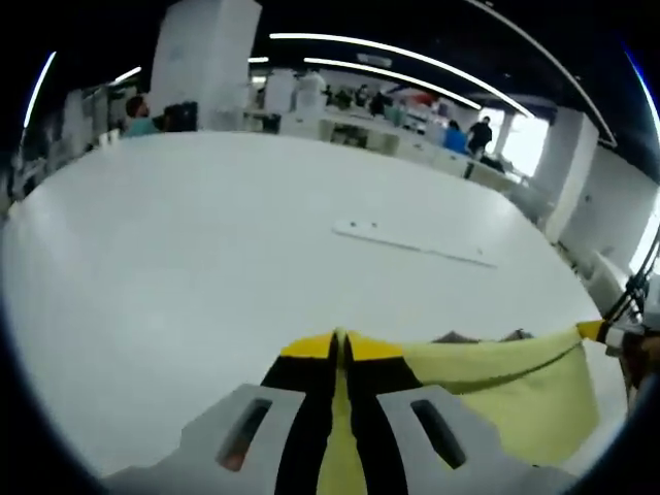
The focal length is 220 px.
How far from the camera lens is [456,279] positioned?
258mm

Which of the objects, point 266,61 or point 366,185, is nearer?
point 366,185

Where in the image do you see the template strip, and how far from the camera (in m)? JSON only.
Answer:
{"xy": [413, 242], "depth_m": 0.310}

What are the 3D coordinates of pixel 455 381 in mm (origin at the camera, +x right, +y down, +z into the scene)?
(89, 105, 125)

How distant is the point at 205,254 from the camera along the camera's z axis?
21.8cm

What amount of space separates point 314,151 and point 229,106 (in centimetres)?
185.6

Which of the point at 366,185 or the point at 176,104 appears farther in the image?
the point at 176,104

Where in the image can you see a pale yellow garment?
(516, 387)

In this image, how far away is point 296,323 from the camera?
176 millimetres

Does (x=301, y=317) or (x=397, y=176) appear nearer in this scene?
(x=301, y=317)

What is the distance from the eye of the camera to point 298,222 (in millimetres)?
302

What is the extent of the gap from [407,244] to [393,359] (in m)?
0.234

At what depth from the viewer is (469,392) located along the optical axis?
12.5 cm

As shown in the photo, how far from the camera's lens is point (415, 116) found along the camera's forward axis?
5.071 metres

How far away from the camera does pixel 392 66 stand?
4357 mm

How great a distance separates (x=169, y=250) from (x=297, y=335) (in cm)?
18.8

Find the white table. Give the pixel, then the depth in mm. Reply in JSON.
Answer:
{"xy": [206, 258], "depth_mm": 213}

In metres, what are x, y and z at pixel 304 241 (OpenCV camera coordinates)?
(-0.042, -0.002, 0.269)

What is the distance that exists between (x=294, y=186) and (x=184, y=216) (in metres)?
0.210

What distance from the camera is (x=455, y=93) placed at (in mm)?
4739
